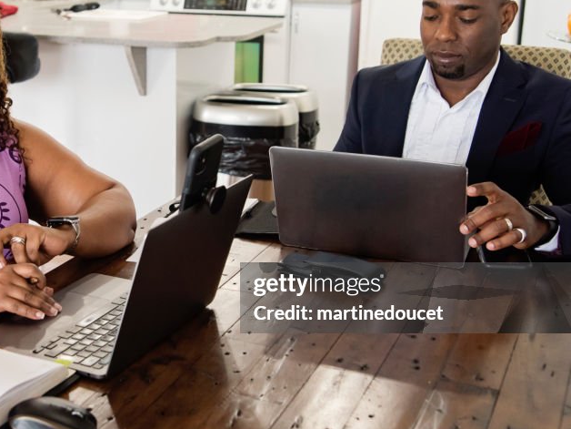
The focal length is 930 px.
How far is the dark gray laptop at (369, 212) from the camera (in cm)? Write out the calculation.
Edges: (273, 194), (466, 214)
True size across the line of sight ≈ 33.0 cm
Size in the image = √((466 − 273)² + (214 − 194)²) = 194 px
Distance from the camera = focal length × true size / size in the image = 930 × 33.0 / 194 = 158.2 cm
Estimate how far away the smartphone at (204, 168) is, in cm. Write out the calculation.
Edges: (209, 137), (196, 206)
True size across the line of sight ≈ 9.6 cm
Size in the image = √((209 − 196)² + (206 − 137)²) = 70 px
Distance from the camera = focal length × true size / size in the image = 930 × 9.6 / 70 = 127.5 cm
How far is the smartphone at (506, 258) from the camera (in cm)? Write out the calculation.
Edges: (477, 254), (531, 266)
True size across the line of sight ≈ 10.1 cm
Size in the image = √((531 − 477)² + (266 − 254)²) = 55 px
Distance from the camera = focal length × true size / size in the image = 930 × 10.1 / 55 = 170.8 cm
